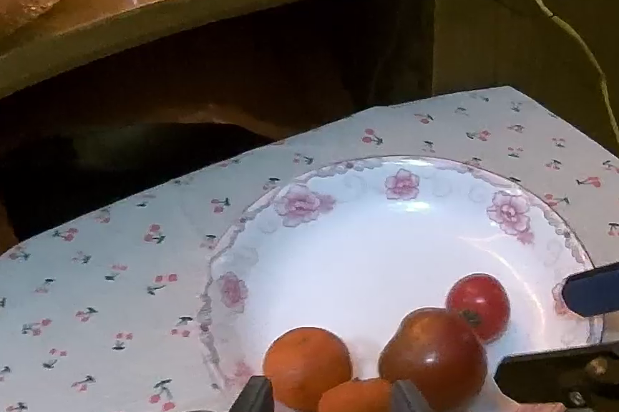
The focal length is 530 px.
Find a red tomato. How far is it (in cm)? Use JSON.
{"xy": [479, 305], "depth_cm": 22.0}
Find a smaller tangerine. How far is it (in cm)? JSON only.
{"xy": [357, 411], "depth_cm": 18.1}
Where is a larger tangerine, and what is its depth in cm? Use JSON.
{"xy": [307, 368], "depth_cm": 20.2}
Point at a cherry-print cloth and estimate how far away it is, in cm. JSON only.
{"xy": [78, 307], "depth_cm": 27.5}
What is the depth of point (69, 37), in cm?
24.7
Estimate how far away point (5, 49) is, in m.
0.235
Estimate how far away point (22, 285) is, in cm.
29.0
